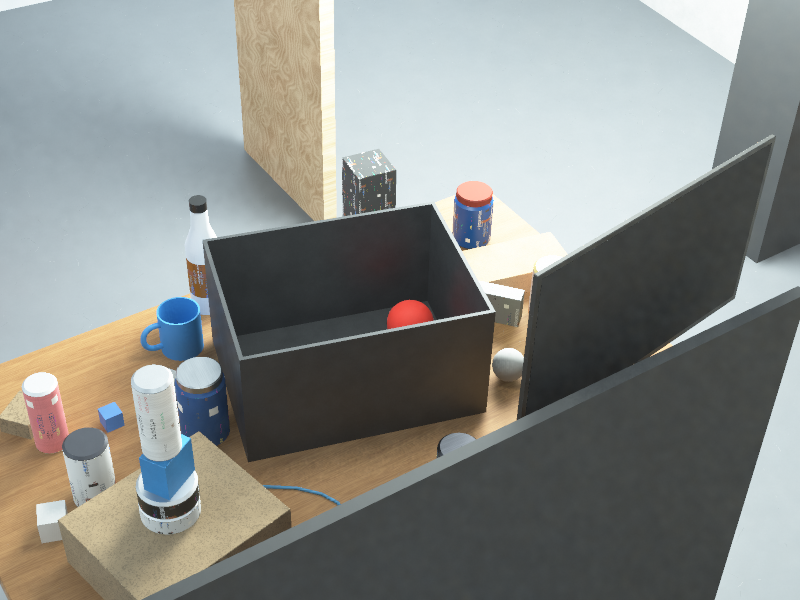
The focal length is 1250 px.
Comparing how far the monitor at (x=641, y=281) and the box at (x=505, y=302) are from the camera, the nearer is the monitor.
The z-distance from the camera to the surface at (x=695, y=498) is 2.08 metres.
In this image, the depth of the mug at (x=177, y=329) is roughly 2.10 metres.
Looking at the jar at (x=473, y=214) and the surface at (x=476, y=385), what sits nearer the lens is the surface at (x=476, y=385).
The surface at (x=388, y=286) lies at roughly 2.22 metres from the camera.
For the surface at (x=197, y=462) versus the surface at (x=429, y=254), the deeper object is the surface at (x=429, y=254).
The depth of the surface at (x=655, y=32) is 4.51 metres.
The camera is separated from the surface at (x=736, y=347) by 1.86 metres.
